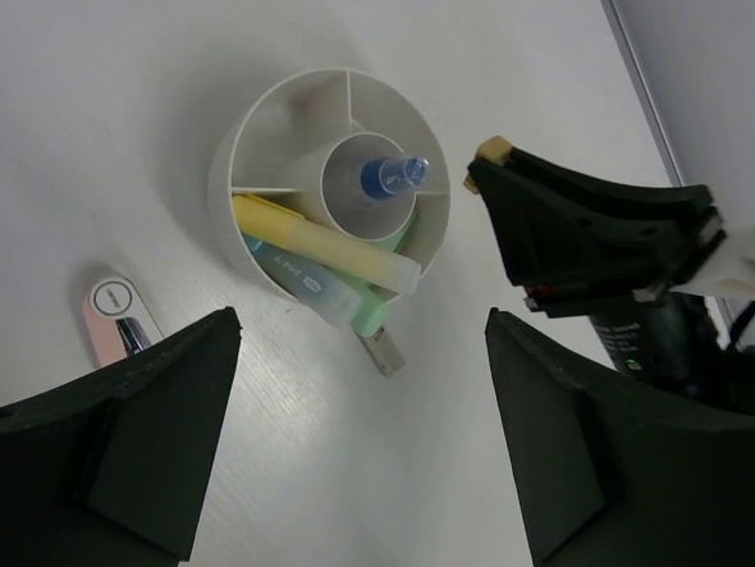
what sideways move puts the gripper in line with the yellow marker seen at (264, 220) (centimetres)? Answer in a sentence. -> Seen from the wrist camera, the yellow marker seen at (264, 220) is offset from the fingertips by 5.8 centimeters to the left.
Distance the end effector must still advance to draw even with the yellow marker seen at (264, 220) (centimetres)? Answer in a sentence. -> Looking down the gripper's axis, the fingertips are behind the yellow marker seen at (264, 220) by 11.3 centimeters.
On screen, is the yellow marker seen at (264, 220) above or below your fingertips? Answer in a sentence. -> The yellow marker seen at (264, 220) appears above the fingertips in the image.
